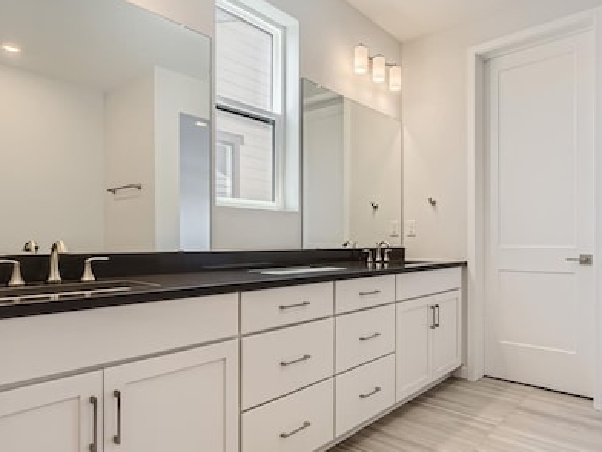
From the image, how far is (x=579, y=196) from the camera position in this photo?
2344 millimetres

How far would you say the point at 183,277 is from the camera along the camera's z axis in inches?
67.8

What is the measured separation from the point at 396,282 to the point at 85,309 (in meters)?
1.46

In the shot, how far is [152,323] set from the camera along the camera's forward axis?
125 centimetres

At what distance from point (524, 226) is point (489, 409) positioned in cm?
120

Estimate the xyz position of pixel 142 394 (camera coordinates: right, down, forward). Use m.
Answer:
(-0.43, 0.47, 1.22)

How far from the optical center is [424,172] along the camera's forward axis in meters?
3.03

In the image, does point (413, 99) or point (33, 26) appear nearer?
point (33, 26)

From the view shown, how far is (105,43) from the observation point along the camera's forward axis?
1.78 metres

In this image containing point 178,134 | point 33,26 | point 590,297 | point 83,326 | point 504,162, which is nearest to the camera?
point 83,326

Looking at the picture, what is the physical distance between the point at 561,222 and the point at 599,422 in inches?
46.0

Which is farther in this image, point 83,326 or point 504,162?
point 504,162

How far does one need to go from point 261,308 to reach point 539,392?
2060mm

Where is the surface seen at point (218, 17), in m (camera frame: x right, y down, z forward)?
(-0.40, -1.08, 2.27)

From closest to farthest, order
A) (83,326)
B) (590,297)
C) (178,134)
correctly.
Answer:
(83,326) < (178,134) < (590,297)

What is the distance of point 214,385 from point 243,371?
0.37 feet

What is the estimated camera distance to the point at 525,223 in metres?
2.61

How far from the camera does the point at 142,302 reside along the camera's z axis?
1220 millimetres

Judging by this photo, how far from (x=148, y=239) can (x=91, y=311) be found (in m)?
0.73

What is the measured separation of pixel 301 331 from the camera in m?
1.64

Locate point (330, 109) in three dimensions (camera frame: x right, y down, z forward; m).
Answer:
(0.21, -0.74, 2.67)

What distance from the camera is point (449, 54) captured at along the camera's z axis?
115 inches

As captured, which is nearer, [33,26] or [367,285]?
[33,26]
